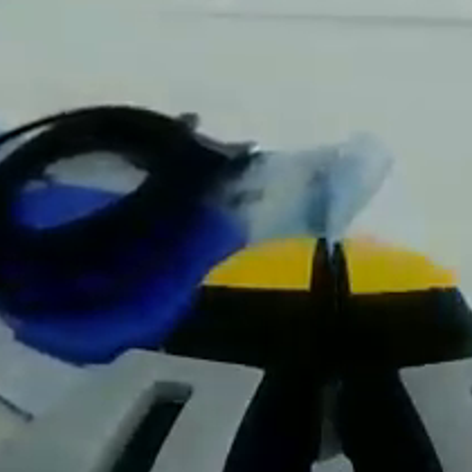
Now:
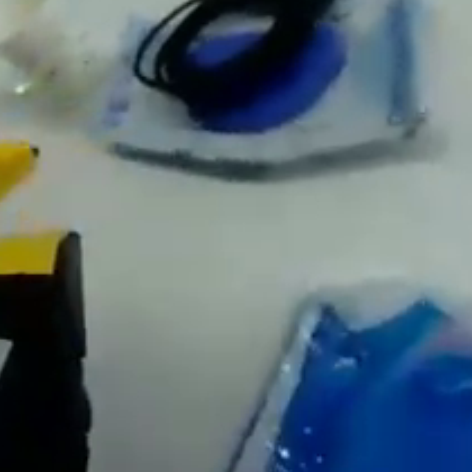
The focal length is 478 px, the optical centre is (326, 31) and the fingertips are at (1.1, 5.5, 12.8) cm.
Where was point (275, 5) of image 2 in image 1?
[153, 158]
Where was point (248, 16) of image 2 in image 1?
[113, 163]
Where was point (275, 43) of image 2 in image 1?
[136, 217]
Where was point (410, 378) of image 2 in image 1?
out of view
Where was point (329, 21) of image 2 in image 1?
[230, 199]
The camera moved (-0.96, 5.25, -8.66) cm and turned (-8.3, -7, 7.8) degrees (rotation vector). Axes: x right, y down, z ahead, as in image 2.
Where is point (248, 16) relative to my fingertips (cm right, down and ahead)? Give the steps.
In image 1: (113, 163)
Lens distortion: too large to triangulate
Estimated depth ≈ 31.5 cm
Right of the camera = (x - centre x) * depth / focal length = (248 - 326) * 31.5 / 478 = -5.1 cm
Down from the camera = (y - centre y) * depth / focal length = (16 - 31) * 31.5 / 478 = -1.0 cm
From the fingertips = (right, down, depth) - fingertips = (-5.1, -1.0, 31.5) - (1.1, 5.5, 12.8) = (-6.2, -6.5, 18.7) cm
Would the fingertips close on that exact spot? no
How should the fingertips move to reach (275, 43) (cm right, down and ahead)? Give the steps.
In image 1: (136, 217)
Lens distortion: too large to triangulate
Estimated depth ≈ 26.4 cm
Right of the camera = (x - centre x) * depth / focal length = (275 - 326) * 26.4 / 478 = -2.8 cm
Down from the camera = (y - centre y) * depth / focal length = (43 - 31) * 26.4 / 478 = 0.7 cm
From the fingertips = (right, down, depth) - fingertips = (-2.8, 0.7, 26.4) - (1.1, 5.5, 12.8) = (-3.9, -4.8, 13.6) cm
Would the fingertips close on that exact spot? no
